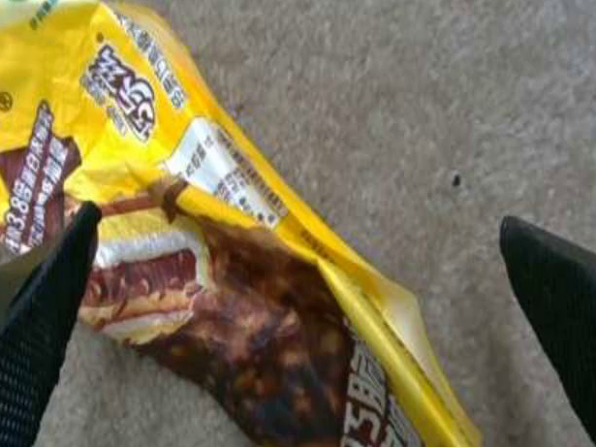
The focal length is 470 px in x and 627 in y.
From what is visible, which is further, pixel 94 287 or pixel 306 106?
pixel 306 106

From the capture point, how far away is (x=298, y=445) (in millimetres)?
128

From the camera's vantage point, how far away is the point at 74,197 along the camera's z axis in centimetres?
13.7

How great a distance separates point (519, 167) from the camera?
0.513 feet

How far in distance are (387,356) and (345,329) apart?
0.015m

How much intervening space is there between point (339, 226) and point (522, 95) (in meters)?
0.068

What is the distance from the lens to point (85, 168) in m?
0.139

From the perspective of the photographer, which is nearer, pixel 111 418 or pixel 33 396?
pixel 33 396

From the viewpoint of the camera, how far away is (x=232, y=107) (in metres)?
0.160

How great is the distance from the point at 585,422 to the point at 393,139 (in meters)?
0.084

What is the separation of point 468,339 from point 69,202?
0.408 feet

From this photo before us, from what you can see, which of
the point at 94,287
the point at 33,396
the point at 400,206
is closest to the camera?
the point at 33,396

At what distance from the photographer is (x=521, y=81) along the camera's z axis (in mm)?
161

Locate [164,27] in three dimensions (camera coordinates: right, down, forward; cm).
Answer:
(-4.4, -4.8, 15.6)

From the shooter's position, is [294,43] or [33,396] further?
[294,43]

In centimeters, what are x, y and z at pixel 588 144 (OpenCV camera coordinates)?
(9.2, -1.9, 15.7)

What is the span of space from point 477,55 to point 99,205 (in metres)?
0.126

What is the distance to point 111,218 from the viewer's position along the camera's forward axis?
134 mm

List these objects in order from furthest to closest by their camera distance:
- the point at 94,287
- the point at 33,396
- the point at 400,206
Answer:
the point at 400,206 → the point at 94,287 → the point at 33,396

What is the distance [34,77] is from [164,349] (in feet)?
0.235

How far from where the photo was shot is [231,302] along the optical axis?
0.437 feet

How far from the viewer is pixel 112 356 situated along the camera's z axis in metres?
0.147

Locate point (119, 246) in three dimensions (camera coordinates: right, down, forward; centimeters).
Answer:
(-5.1, 0.5, 13.3)
